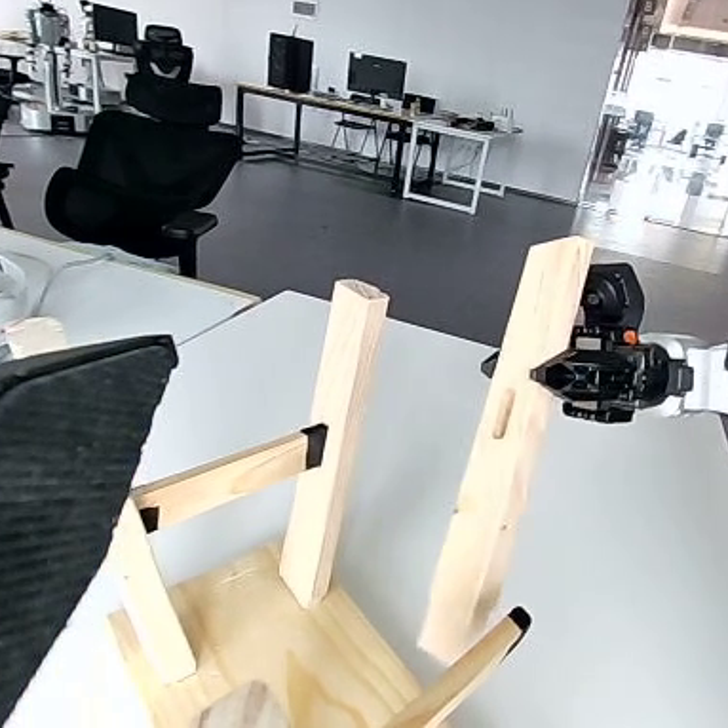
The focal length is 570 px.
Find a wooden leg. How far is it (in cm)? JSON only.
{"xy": [472, 567], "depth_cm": 35.4}
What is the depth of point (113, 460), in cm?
7.3
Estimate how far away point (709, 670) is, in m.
0.42
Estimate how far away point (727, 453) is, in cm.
69.3
